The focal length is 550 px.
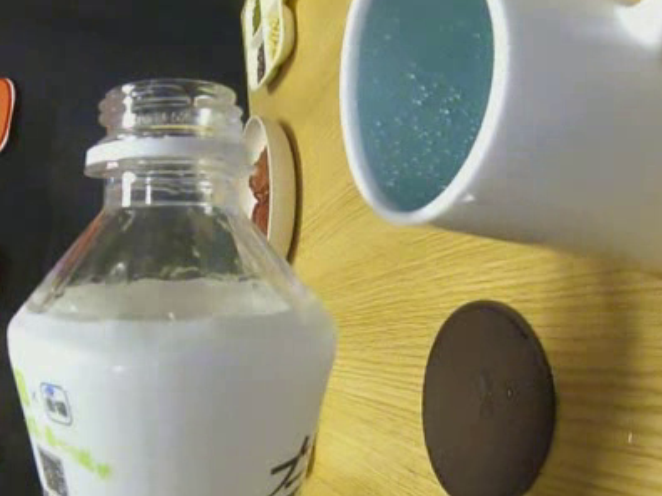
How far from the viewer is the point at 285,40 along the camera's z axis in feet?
1.947

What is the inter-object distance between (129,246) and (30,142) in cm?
74.3

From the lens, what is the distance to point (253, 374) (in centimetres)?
7.7

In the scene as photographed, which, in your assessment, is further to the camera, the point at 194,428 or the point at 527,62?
the point at 527,62

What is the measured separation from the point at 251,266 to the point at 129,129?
0.118 feet

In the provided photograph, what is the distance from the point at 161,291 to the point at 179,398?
1.9 cm

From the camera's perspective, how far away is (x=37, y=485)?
57.5cm

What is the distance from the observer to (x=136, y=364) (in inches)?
2.76

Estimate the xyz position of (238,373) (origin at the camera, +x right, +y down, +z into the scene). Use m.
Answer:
(-0.013, 0.021, 0.076)

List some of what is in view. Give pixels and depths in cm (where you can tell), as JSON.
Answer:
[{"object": "round dark brown coaster", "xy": [488, 404]}, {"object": "white-and-green label", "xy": [173, 460], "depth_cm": 7.3}]

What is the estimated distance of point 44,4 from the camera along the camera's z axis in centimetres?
77.3

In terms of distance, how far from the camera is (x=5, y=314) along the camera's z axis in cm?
61.6

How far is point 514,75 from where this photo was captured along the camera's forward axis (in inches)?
4.07

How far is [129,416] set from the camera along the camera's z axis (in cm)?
7.1

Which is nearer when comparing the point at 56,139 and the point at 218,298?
the point at 218,298

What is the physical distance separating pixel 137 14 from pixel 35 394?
3.004ft

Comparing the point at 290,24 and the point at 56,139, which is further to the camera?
the point at 56,139

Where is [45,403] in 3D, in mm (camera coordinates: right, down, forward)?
(-44, 27, 73)
